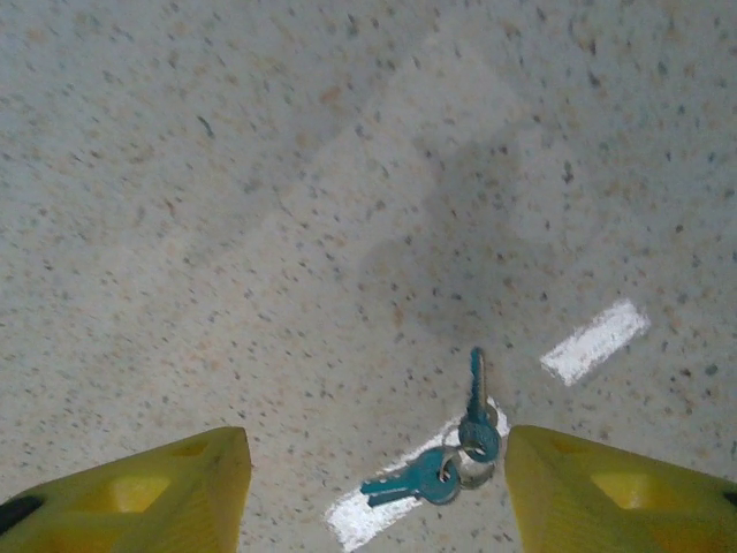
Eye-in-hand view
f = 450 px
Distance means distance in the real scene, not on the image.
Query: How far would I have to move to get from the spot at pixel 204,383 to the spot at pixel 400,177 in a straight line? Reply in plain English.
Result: Looks like 11.1 centimetres.
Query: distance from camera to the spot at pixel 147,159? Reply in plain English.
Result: About 16.2 centimetres.
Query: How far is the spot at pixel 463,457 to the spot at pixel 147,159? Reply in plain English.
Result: Around 15.8 centimetres, point to point.
